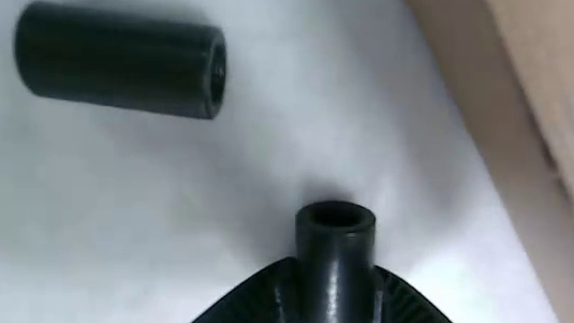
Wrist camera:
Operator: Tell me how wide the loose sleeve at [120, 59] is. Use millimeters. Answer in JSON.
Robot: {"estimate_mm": 16}
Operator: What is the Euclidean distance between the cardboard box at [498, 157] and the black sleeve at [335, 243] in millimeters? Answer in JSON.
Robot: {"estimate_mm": 38}
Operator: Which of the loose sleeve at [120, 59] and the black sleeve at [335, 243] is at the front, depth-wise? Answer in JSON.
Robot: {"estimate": "loose sleeve"}
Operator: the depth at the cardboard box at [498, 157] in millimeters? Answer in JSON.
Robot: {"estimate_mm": 97}
